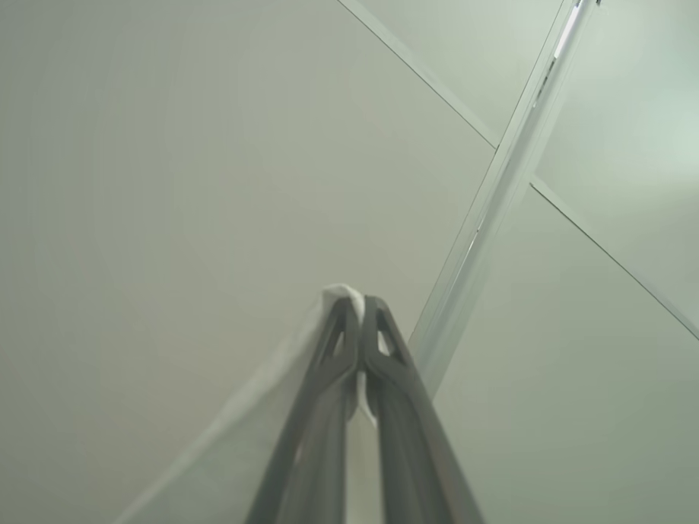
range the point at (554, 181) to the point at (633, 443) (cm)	41
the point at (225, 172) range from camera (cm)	30
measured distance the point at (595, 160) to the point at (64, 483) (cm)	70
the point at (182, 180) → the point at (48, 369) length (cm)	20
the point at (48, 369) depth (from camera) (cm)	31
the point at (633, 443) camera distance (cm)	51
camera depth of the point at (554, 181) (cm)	50
